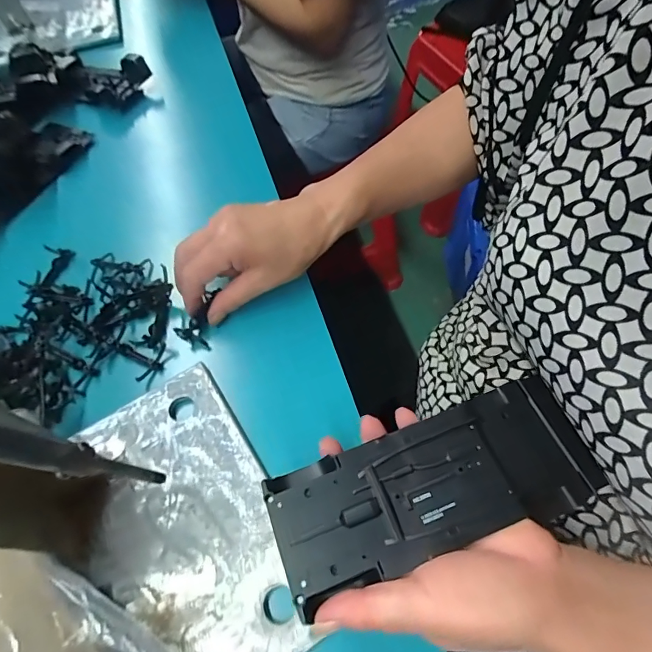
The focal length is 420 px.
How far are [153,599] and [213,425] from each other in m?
0.106

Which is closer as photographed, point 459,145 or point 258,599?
point 258,599

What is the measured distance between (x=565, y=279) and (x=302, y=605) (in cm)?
20.6

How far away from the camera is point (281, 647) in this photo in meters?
0.234

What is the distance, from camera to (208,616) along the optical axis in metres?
0.244

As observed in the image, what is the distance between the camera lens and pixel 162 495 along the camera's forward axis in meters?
0.279

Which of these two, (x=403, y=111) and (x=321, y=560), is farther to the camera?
(x=403, y=111)

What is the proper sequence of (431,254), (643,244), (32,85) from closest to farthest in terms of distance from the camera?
(643,244), (32,85), (431,254)

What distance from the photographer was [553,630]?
18.6 cm

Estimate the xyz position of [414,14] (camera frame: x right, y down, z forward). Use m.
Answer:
(0.414, -1.465, 1.996)

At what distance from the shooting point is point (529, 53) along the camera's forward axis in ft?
0.915

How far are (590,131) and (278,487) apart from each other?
24.3cm

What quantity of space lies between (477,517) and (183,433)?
19.8cm

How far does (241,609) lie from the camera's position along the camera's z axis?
0.244 m

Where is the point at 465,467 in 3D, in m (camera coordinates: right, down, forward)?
(0.079, 0.080, 0.240)

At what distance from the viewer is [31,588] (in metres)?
0.223

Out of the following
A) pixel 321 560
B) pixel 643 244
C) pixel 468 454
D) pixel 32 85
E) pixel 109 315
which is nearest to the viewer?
pixel 643 244

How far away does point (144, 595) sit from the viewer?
0.825 ft

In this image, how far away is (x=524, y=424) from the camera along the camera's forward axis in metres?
0.257

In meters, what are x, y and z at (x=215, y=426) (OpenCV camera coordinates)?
(-0.079, 0.071, 0.302)

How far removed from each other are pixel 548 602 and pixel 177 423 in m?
0.242

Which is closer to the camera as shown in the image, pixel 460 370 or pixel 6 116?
pixel 460 370

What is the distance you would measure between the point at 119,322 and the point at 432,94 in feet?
3.746
